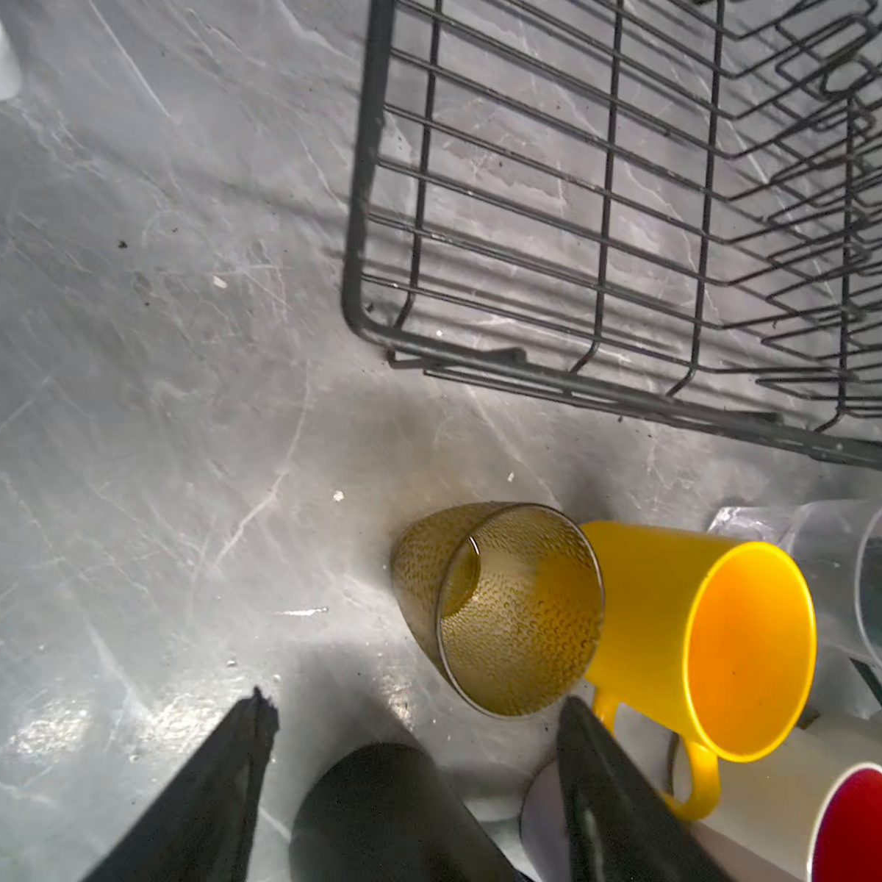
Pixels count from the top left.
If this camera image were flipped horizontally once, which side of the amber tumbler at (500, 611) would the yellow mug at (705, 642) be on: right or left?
left

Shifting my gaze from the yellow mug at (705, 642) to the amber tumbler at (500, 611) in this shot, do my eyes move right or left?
left

